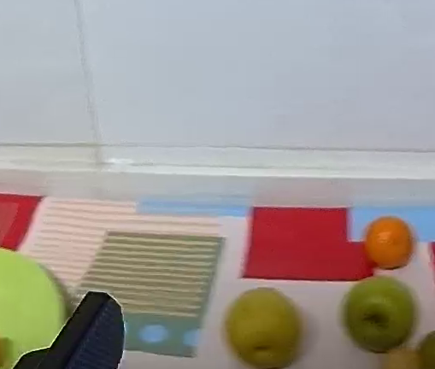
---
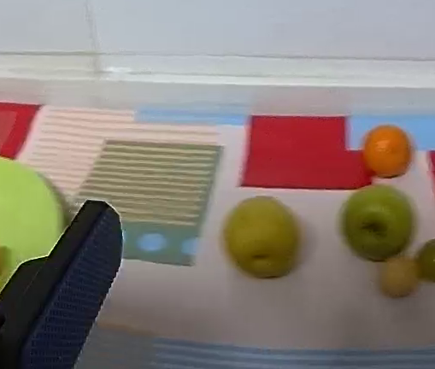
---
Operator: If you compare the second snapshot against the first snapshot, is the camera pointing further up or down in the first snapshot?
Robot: up
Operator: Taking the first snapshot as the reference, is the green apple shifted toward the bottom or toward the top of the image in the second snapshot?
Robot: toward the top
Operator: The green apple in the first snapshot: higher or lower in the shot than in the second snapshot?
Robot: lower
